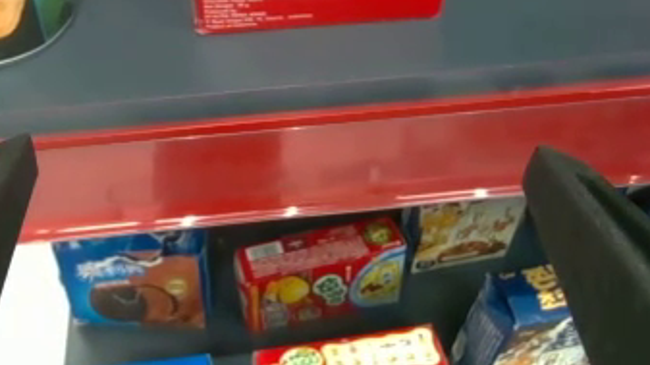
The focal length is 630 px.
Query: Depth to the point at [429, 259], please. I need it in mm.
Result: 639 mm
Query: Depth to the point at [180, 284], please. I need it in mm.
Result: 553 mm
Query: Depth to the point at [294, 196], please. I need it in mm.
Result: 233 mm
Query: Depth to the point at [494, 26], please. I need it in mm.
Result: 257 mm
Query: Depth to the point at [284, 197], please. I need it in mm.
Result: 233 mm
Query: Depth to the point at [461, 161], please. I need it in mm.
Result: 241 mm
